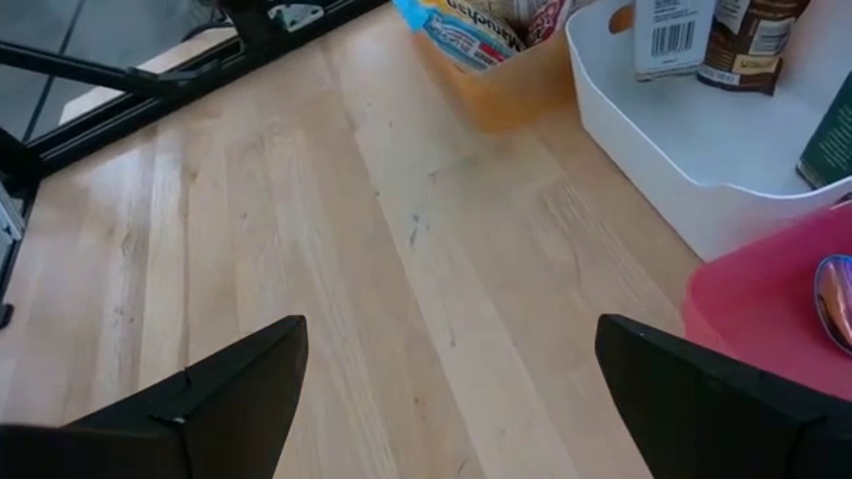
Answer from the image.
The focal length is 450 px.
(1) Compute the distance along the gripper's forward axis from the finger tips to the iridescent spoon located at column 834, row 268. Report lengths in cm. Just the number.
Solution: 11.1
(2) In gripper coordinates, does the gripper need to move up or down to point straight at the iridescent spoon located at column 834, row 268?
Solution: down
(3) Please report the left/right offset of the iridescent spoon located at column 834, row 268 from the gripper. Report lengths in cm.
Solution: 20.3 to the right
